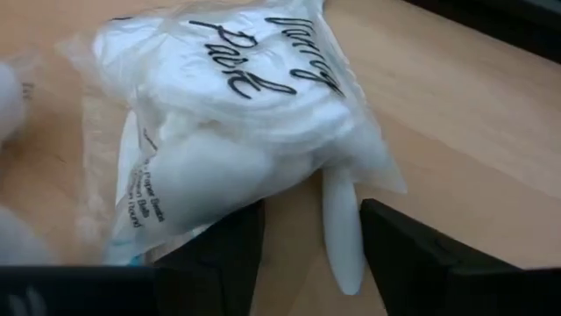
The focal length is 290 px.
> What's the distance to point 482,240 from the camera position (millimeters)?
99 mm
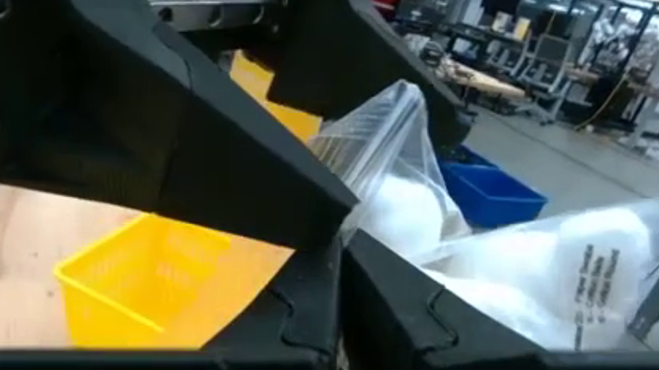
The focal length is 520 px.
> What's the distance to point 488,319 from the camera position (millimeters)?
68 mm
